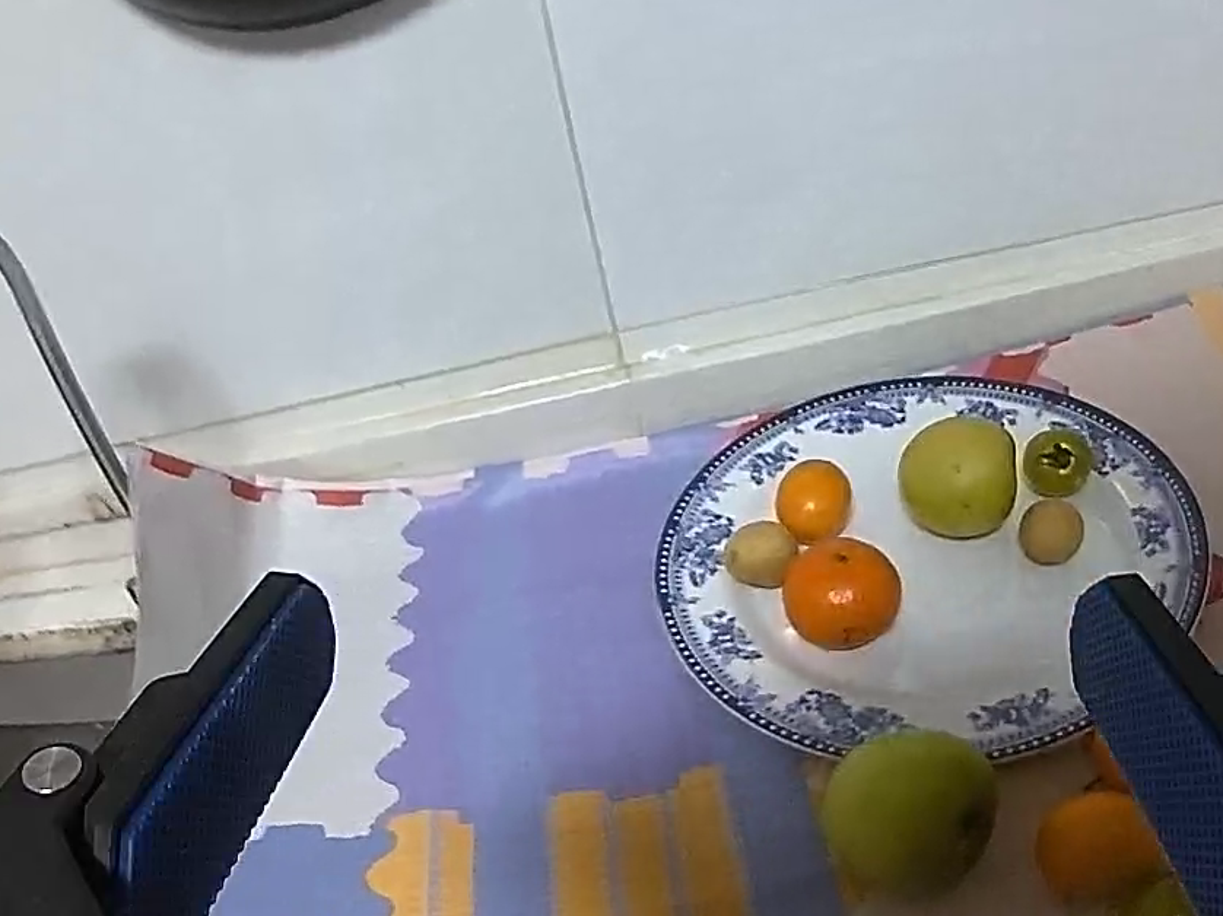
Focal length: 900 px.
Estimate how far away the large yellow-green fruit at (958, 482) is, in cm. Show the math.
Actual span ≈ 4.8 cm
Edges: (958, 416), (958, 538)
Span in pixels = 538 − 416 = 122 px
Distance from the camera = focal length × actual span / span in pixels = 900 × 4.8 / 122 = 35.4 cm
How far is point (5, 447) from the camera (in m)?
0.397
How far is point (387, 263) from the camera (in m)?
0.392
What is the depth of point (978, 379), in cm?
42.3
